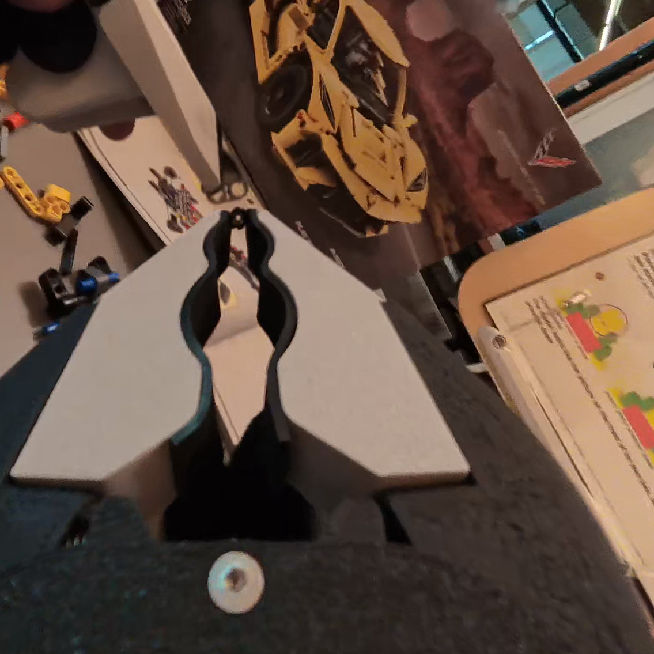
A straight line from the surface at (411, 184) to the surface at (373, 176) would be 36 mm long.
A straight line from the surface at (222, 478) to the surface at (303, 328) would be 192 mm long.
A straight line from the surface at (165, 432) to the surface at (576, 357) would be 469 mm long.
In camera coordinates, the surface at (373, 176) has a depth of 443 mm.
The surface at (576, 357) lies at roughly 472 mm from the camera.
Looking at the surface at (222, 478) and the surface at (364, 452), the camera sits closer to the surface at (364, 452).
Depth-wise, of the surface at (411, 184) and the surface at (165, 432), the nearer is the surface at (165, 432).
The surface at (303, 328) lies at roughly 91 mm from the camera.
